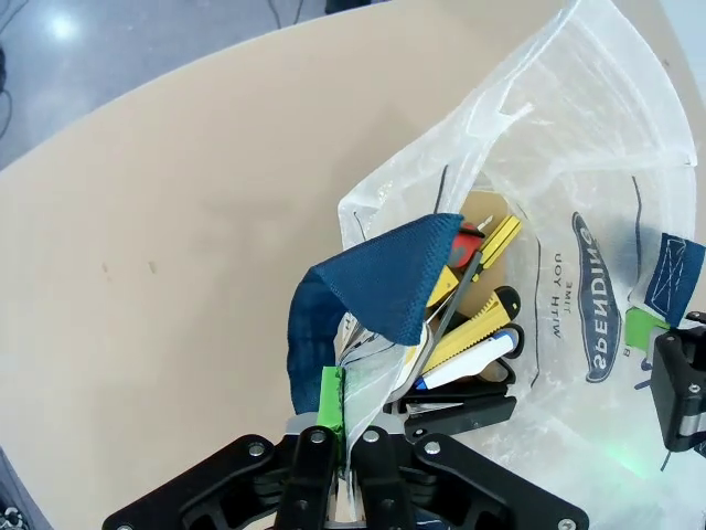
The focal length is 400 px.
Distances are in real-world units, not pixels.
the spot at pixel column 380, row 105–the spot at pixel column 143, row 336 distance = 346 mm
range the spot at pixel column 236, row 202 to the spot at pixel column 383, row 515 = 353 mm
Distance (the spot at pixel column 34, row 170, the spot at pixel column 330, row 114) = 353 mm
